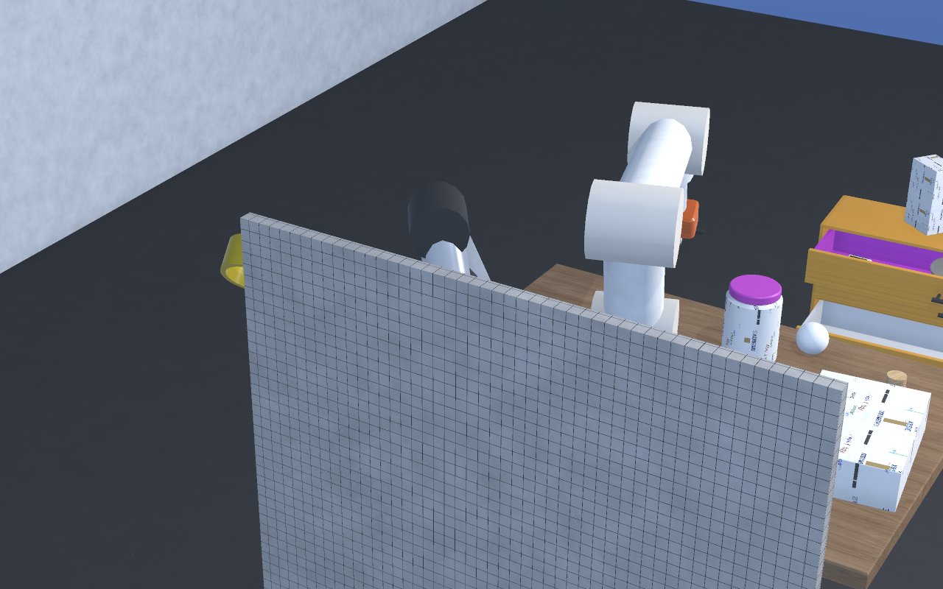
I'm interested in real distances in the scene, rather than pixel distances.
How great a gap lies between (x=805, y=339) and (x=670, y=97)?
358.9 cm

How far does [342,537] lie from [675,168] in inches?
27.86

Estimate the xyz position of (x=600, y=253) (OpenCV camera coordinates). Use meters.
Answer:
(0.170, -0.054, 2.084)

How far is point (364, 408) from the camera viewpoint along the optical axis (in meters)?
2.025

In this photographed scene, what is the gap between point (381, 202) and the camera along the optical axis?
16.793 ft

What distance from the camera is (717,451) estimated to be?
1.754 m

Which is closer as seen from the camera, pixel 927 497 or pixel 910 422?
pixel 910 422

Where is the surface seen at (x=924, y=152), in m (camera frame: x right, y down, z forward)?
(1.592, -0.499, 5.535)

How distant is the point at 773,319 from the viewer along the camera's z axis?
2.465 meters

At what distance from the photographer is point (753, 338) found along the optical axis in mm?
2472

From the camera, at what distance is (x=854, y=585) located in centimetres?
205.4

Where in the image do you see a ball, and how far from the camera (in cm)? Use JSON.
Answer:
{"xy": [812, 338], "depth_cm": 251.6}

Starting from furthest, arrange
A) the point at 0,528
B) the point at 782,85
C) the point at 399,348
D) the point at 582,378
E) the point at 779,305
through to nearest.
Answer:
the point at 782,85
the point at 0,528
the point at 779,305
the point at 399,348
the point at 582,378

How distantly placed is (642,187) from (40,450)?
220.1cm

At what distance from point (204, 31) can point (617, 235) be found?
3.478 meters

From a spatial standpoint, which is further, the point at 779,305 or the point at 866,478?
the point at 779,305

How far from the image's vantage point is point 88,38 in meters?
4.752

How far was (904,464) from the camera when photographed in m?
2.149
